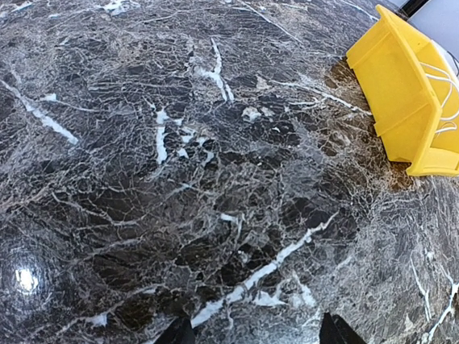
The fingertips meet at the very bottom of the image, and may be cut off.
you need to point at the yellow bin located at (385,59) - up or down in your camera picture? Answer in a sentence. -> To point straight at the yellow bin located at (385,59), the robot's hand shifts in its camera picture up.
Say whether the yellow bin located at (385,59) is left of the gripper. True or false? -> false
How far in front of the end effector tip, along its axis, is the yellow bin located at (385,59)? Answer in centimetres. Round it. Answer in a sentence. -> The forward offset of the yellow bin located at (385,59) from the gripper's fingertips along the approach axis is 21 cm.
